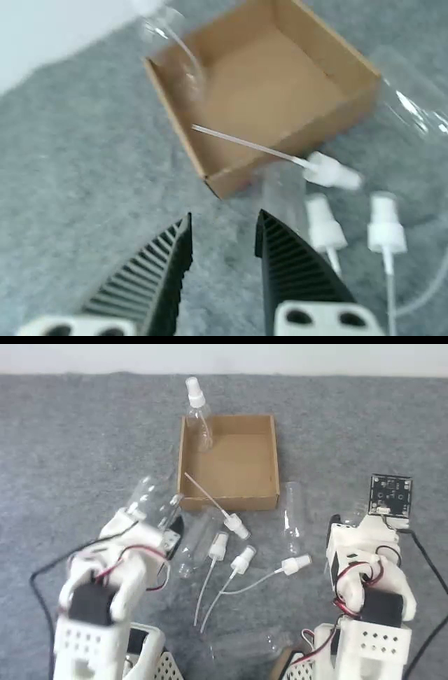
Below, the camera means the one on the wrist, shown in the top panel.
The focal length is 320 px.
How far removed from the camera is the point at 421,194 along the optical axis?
0.775ft

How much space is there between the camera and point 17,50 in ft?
1.311

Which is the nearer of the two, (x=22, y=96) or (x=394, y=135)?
(x=394, y=135)

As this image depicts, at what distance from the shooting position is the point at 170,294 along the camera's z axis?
0.312 feet

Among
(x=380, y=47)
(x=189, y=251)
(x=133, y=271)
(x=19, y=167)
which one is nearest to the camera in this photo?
(x=133, y=271)

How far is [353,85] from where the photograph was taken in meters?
0.269

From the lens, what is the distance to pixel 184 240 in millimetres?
115

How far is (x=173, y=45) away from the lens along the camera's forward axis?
1.021 ft

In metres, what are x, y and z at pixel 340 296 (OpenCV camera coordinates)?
(0.031, 0.033, 0.083)

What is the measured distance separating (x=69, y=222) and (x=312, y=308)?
0.291 m

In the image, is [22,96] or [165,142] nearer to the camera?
[165,142]

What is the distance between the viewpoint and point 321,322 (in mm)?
71

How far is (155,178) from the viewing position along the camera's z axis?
1.002ft

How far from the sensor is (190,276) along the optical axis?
25.5cm

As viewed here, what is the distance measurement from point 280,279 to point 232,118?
9.25 inches

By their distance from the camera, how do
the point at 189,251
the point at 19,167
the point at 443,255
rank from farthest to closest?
the point at 19,167, the point at 443,255, the point at 189,251

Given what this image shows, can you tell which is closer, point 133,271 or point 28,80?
point 133,271

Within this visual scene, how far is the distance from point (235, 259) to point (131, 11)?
35.7cm

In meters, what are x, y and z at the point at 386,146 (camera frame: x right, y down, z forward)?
(0.134, -0.020, 0.259)

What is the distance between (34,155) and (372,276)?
362 mm

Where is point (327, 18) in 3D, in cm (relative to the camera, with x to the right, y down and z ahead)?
(11.2, -16.4, 34.1)

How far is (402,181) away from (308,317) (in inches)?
8.23

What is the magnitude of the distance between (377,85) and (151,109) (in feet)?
0.734
